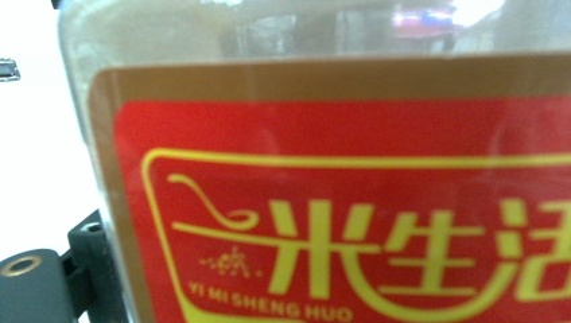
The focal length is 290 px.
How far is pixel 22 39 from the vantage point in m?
1.413

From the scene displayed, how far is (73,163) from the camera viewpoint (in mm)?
458

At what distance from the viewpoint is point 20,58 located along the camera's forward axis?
1.416m

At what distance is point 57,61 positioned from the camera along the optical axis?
1.523m

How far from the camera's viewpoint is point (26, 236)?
0.282 m

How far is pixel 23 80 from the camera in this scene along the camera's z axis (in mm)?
1434

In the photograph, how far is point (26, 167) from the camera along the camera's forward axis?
44.9cm
